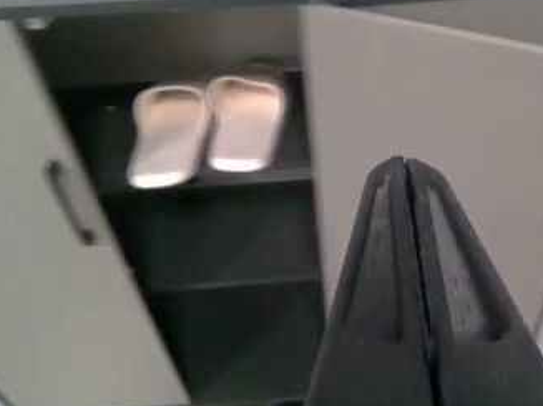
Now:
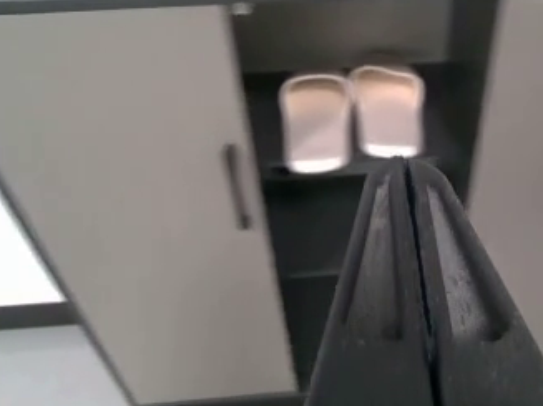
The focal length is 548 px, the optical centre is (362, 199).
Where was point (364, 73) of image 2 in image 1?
[226, 84]
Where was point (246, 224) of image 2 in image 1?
[90, 239]
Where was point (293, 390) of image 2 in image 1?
[185, 403]
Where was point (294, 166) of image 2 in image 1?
[135, 181]
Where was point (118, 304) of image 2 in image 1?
out of view
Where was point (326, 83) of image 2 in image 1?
[185, 94]
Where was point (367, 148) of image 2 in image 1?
[214, 162]
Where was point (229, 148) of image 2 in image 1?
[53, 164]
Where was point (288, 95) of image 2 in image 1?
[143, 107]
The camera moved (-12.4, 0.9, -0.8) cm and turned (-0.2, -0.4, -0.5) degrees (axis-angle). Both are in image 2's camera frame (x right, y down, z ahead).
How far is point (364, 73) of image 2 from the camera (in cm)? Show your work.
Match in image 1: (226, 84)
Lens distortion: small
Without the rotation = (226, 84) rotated by (0.2, 0.4, 0.5) degrees = (231, 81)
Shift in x = 231 − 364 = -133 px
Pixels from centre = 231 − 362 = -131 px
Depth = (focal length × move right − pixels from centre × move ahead) / shift = (548 × (-12.4) − (-131) × (-0.8)) / (-133) = (-6795.2 − 104.8) / (-133) = -6900 / (-133) = 51.9 cm
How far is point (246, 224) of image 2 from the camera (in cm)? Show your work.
Match in image 1: (90, 239)
Lens distortion: small
Without the rotation = (90, 239) rotated by (0.2, 0.4, 0.5) degrees = (94, 235)
Shift in x = 94 − 246 = -152 px
Pixels from centre = 94 − 362 = -268 px
Depth = (focal length × move right − pixels from centre × move ahead) / shift = (548 × (-12.4) − (-268) × (-0.8)) / (-152) = (-6795.2 − 214.4) / (-152) = -7009.6 / (-152) = 46.1 cm
